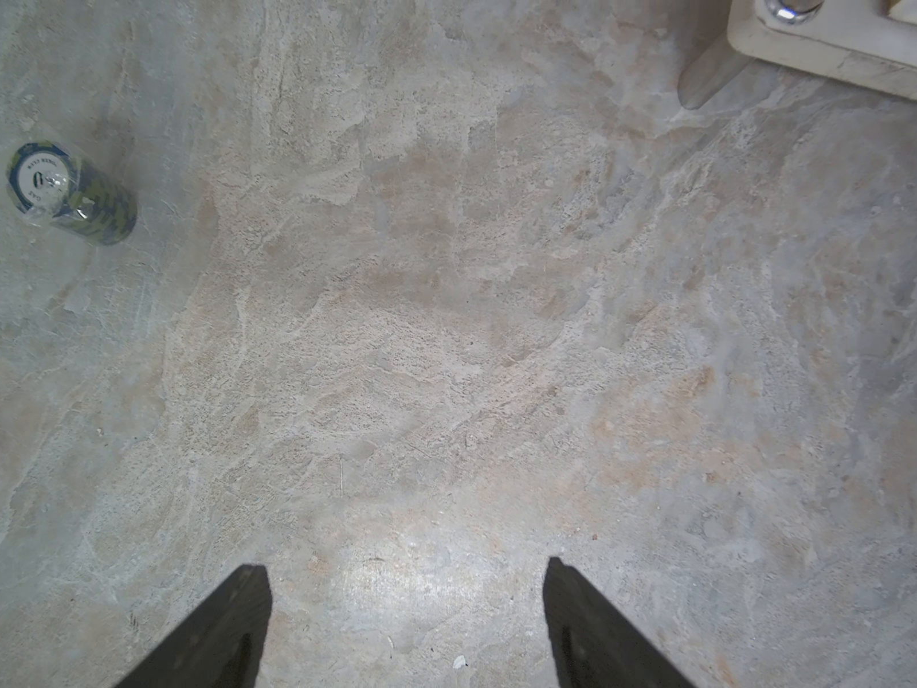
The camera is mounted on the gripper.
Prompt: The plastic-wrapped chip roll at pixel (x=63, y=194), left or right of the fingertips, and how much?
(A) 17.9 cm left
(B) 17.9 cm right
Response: A

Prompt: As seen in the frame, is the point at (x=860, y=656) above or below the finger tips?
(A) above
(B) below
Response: B

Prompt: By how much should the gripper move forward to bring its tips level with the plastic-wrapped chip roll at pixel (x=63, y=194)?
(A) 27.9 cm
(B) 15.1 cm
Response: B

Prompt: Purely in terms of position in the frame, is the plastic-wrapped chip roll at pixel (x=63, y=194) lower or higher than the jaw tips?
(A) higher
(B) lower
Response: A

